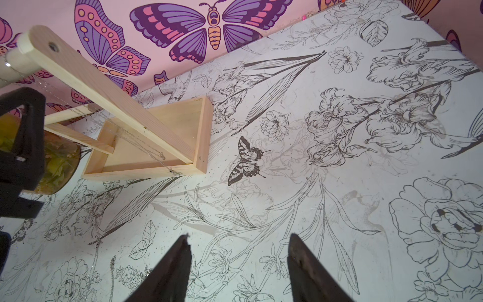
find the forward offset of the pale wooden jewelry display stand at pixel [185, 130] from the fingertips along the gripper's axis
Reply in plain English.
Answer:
Counting only the direction the gripper points, the pale wooden jewelry display stand at pixel [185, 130] is ahead of the jaw tips by 29.5 cm.
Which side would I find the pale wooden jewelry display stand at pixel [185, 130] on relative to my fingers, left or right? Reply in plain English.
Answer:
In this image, the pale wooden jewelry display stand at pixel [185, 130] sits on the gripper's left.
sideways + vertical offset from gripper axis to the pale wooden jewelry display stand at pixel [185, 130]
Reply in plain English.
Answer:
In the gripper's own frame, pointing the fingers straight at the pale wooden jewelry display stand at pixel [185, 130] calls for a shift of 12.0 cm to the left and 4.9 cm down.
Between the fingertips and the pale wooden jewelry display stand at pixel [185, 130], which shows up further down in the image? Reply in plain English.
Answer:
The fingertips are further down in the image.
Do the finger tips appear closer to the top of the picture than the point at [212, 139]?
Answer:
No.
